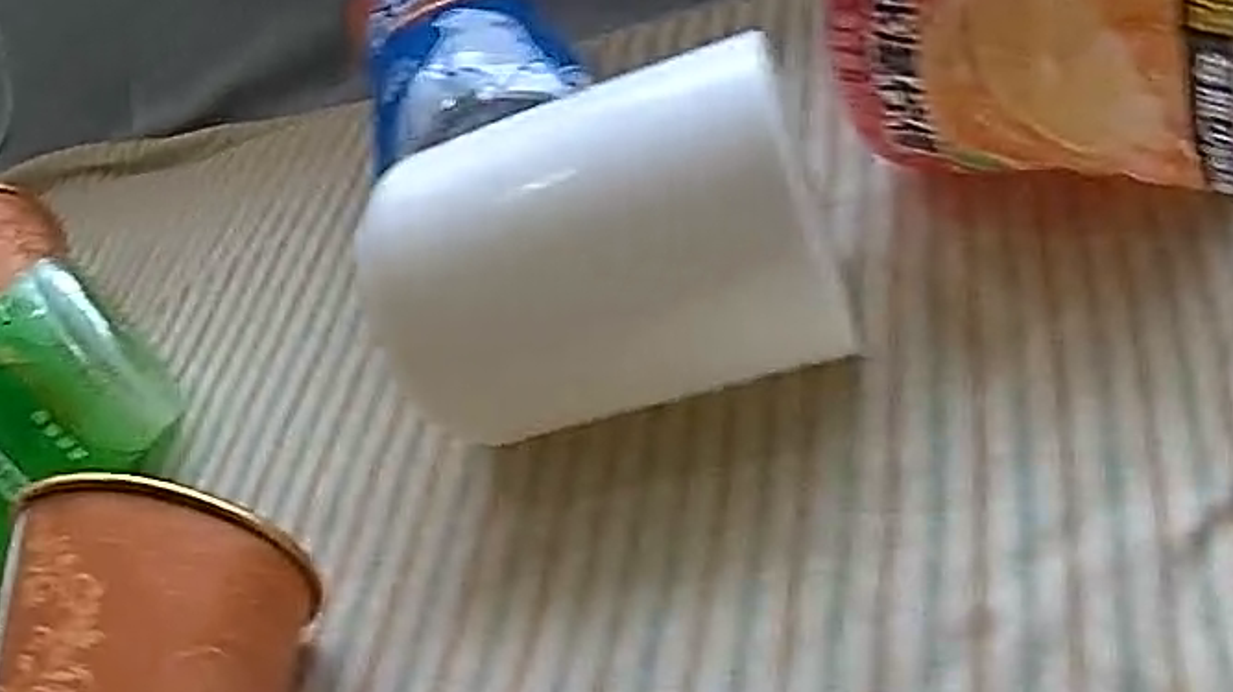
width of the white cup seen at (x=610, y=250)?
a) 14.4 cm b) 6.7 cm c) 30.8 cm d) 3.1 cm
b) 6.7 cm
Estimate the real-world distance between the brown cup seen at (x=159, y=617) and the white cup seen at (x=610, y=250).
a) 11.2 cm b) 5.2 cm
a) 11.2 cm
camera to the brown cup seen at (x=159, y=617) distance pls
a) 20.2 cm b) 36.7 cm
a) 20.2 cm
